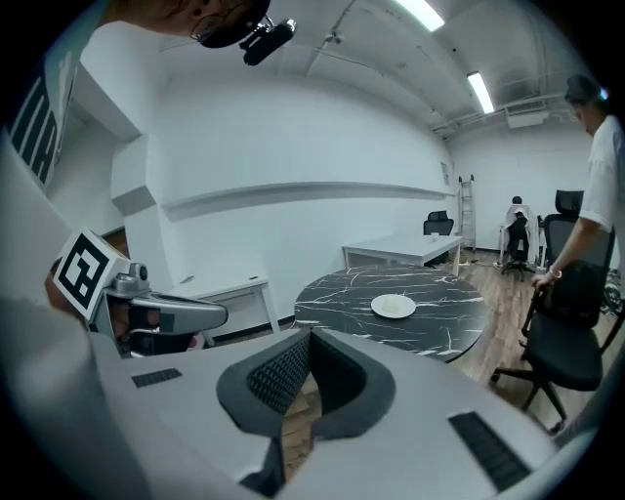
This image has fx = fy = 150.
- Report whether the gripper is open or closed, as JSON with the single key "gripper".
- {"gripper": "open"}
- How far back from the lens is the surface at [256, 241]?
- 1.38 meters
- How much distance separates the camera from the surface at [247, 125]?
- 1.14 meters
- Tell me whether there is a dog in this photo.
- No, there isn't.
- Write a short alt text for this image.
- A wide fisheye view past a gripper's dark fingers shows a round black marbled table in a white-walled room with office chairs and people.
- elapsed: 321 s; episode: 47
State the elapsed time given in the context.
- 321 s
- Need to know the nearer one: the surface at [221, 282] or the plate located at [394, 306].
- the plate located at [394, 306]
